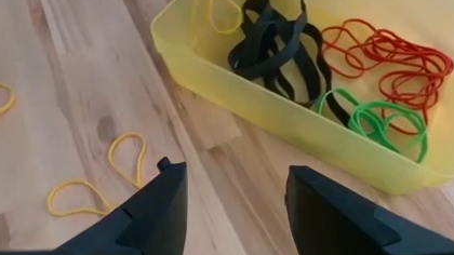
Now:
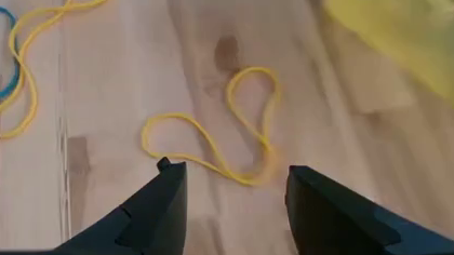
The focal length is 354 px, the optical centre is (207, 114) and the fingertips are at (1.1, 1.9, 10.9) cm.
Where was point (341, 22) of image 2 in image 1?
[184, 87]
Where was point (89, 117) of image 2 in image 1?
[5, 198]
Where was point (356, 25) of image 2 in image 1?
[192, 87]
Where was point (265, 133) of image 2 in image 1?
[138, 179]
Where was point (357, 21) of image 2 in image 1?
[191, 84]
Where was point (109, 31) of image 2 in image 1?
[15, 130]
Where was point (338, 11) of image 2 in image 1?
[179, 80]
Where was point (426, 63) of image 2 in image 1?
[242, 104]
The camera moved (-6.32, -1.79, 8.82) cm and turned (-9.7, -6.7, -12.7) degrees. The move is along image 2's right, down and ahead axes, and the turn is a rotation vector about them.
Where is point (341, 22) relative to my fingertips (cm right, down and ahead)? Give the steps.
In image 1: (184, 87)
Lens distortion: small
Without the rotation = (184, 87) rotated by (9.7, 6.7, 12.7) degrees = (239, 26)
Parallax in x = 239 - 341 = -102 px
Pixels from centre = 239 - 207 = 32 px
Depth = (focal length * move right - pixels from centre * move ahead) / parallax = (354 * (-6.32) - 32 * 8.82) / (-102) = (-2237.28 - 282.24) / (-102) = -2519.52 / (-102) = 24.7 cm
Right of the camera = (x - centre x) * depth / focal length = (341 - 207) * 24.7 / 354 = 9.3 cm
Down from the camera = (y - centre y) * depth / focal length = (22 - 114) * 24.7 / 354 = -6.4 cm
Offset = (right, down, depth) - fingertips = (9.3, -6.4, 24.7) - (1.1, 1.9, 10.9) = (8.2, -8.3, 13.8) cm
Would closing now pinch that exact spot? no
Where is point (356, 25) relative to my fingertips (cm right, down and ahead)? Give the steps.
In image 1: (192, 87)
Lens distortion: small
Without the rotation = (192, 87) rotated by (9.7, 6.7, 12.7) degrees = (247, 28)
Parallax in x = 247 - 356 = -109 px
Pixels from centre = 247 - 207 = 40 px
Depth = (focal length * move right - pixels from centre * move ahead) / parallax = (354 * (-6.32) - 40 * 8.82) / (-109) = (-2237.28 - 352.8) / (-109) = -2590.08 / (-109) = 23.8 cm
Right of the camera = (x - centre x) * depth / focal length = (356 - 207) * 23.8 / 354 = 10.0 cm
Down from the camera = (y - centre y) * depth / focal length = (25 - 114) * 23.8 / 354 = -6.0 cm
Offset = (right, down, depth) - fingertips = (10.0, -6.0, 23.8) - (1.1, 1.9, 10.9) = (8.9, -7.9, 12.9) cm
Would closing now pinch that exact spot? no
